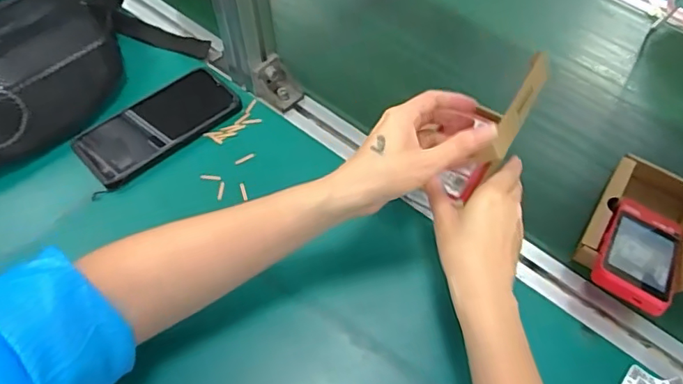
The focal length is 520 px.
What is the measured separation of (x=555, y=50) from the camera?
0.65 m

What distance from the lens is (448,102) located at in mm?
436

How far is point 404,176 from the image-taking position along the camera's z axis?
1.258ft

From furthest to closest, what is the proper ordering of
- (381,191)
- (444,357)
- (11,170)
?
(11,170) > (444,357) > (381,191)

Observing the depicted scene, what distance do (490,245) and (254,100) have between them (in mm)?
328

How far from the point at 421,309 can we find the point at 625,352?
0.18 m

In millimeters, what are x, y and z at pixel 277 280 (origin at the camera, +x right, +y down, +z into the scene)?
(-57, 79, 469)

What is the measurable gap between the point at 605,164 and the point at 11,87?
0.63 meters

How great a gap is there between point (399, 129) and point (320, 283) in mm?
159

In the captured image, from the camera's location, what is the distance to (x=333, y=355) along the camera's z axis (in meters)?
0.44

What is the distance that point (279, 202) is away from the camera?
39.2cm

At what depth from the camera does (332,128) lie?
590 mm

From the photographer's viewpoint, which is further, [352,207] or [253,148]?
[253,148]

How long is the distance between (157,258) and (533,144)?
416mm

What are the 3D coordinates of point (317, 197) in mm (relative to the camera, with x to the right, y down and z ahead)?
(-17, 4, 388)

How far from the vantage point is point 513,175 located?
0.43 metres

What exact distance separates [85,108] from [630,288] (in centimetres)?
55.1

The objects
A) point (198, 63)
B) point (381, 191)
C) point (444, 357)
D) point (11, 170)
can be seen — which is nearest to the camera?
point (381, 191)

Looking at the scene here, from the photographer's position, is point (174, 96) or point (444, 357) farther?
point (174, 96)

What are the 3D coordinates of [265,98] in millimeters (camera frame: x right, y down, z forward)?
(-83, -103, 589)

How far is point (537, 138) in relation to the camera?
590mm

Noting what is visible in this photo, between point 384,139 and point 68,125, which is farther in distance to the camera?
point 68,125

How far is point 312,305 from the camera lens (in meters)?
0.46
